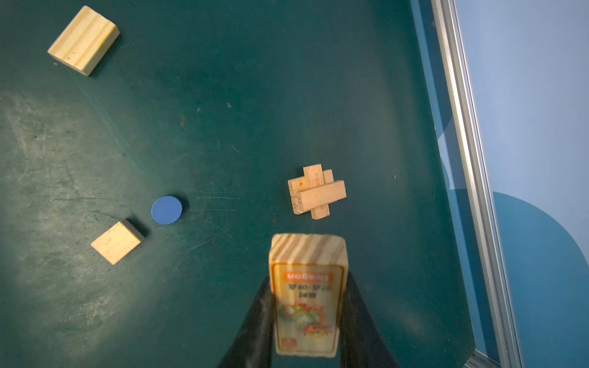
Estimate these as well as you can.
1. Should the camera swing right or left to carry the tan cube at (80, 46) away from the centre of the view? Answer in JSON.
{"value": "right"}
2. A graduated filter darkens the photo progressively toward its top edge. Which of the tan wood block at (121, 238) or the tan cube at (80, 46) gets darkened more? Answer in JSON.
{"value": "the tan cube"}
